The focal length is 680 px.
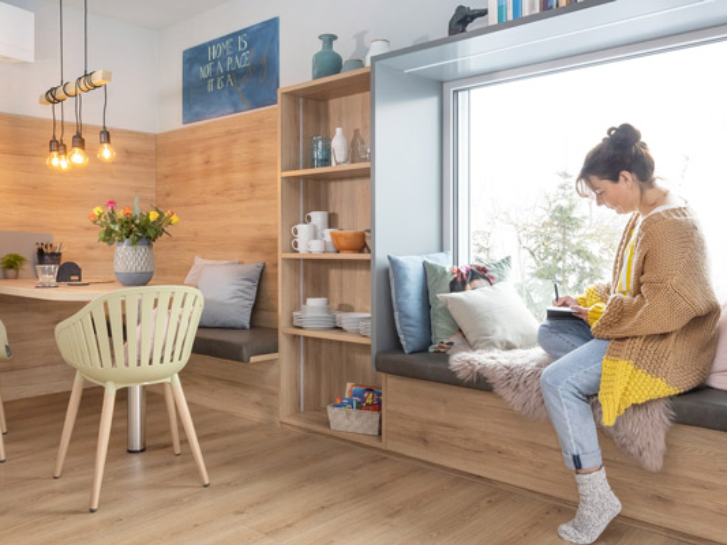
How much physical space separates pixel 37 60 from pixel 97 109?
0.47 m

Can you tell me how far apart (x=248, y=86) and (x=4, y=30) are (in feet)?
4.76

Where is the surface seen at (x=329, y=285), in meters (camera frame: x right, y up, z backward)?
(-0.19, -0.07, -3.90)

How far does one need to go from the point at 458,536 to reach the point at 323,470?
85cm

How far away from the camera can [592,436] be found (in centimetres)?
225

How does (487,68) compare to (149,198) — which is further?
(149,198)

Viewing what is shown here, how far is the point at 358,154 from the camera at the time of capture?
359cm

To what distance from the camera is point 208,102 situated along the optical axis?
181 inches

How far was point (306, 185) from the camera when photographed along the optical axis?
3788mm

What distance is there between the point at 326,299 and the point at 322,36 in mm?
1388

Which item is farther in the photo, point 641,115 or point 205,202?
point 205,202

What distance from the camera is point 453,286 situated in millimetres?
3168

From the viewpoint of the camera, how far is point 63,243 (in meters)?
4.61

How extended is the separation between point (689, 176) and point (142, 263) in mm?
2484

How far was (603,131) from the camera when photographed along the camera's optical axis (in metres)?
3.07

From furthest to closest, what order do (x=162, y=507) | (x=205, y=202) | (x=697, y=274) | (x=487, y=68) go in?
(x=205, y=202) > (x=487, y=68) > (x=162, y=507) > (x=697, y=274)

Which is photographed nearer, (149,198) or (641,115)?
(641,115)

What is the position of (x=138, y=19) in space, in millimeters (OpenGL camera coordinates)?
(-1578, 1774, -4797)

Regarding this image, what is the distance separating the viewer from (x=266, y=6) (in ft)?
13.8

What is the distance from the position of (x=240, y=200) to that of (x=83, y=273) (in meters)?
1.31

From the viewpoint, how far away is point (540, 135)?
3.28 m

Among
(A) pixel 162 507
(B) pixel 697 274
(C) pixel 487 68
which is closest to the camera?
(B) pixel 697 274

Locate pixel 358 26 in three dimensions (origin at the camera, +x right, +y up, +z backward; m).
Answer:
(-0.03, 1.34, -3.70)
